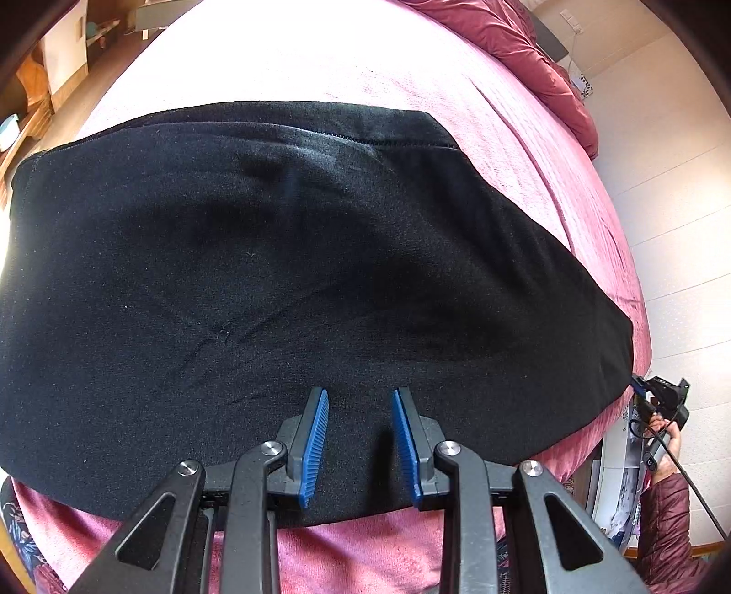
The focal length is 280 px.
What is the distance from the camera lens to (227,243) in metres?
0.120

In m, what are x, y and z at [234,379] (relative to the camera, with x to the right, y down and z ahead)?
(-0.056, 0.035, 0.108)

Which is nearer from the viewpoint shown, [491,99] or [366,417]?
[366,417]

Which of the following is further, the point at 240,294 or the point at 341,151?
the point at 341,151

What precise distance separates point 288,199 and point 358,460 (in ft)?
0.427

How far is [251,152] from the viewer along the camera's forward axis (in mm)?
131

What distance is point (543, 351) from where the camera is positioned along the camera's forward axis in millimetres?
181

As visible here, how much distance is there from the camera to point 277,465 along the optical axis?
6.7 centimetres

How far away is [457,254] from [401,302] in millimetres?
53

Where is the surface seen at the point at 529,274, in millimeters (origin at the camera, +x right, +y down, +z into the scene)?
(131, -20, 198)

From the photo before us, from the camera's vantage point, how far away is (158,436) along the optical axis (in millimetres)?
83

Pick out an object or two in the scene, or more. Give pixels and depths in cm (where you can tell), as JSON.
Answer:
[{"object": "maroon quilted sleeve", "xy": [663, 526]}, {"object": "pink blanket", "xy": [540, 151], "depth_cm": 37.3}]

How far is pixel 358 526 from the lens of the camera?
0.100 m

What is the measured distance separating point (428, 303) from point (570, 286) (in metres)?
0.185

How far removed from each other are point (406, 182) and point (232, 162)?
0.351ft

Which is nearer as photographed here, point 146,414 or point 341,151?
point 146,414

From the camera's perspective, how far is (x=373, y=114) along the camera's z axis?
0.588 feet

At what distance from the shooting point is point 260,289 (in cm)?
12.1
